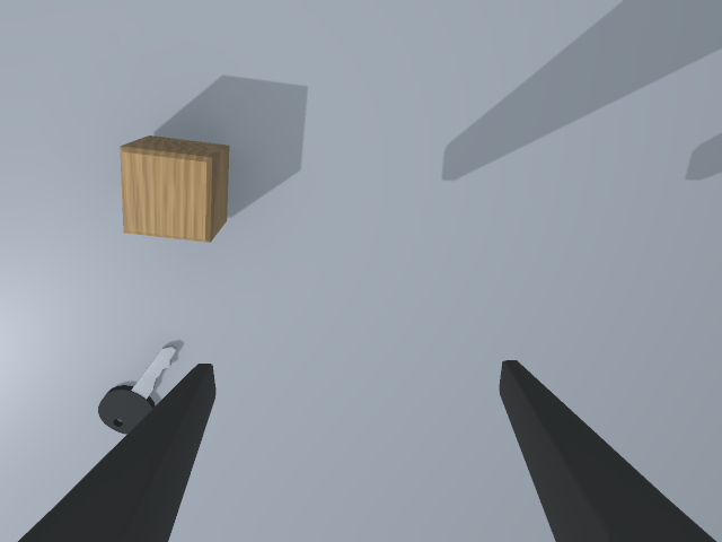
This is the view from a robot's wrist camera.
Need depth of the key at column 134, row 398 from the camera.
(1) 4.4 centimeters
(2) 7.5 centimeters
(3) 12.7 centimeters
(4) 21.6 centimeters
(4)
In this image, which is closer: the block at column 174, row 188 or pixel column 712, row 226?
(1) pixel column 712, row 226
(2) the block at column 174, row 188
(2)
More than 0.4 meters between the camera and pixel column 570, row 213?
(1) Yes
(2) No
(2)
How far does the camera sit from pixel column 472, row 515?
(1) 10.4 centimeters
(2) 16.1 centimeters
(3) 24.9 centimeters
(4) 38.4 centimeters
(3)
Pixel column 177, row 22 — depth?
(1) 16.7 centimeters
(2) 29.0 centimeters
(1)
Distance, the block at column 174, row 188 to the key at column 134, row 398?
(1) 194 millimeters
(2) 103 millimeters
(2)
